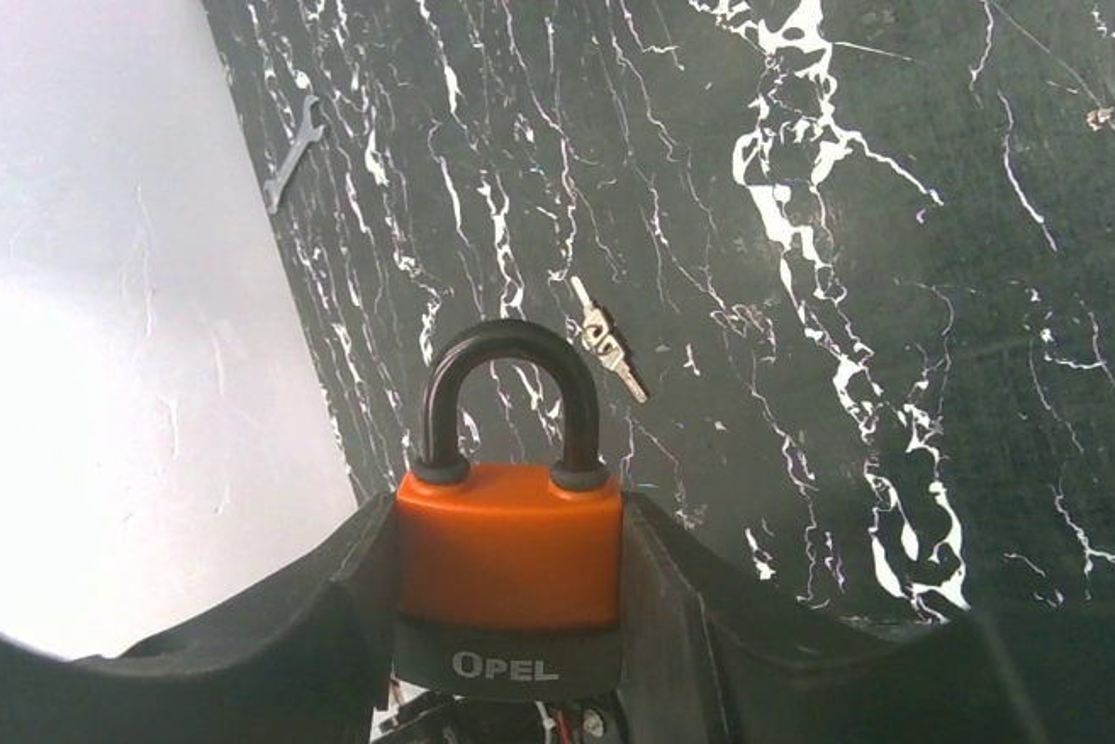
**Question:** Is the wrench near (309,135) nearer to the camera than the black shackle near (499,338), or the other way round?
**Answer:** the black shackle

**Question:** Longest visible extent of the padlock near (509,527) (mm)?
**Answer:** about 70 mm

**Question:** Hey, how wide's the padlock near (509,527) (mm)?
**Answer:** about 40 mm

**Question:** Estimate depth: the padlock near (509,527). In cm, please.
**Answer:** about 13.0 cm

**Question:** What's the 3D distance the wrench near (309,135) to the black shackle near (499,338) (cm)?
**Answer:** about 59.3 cm

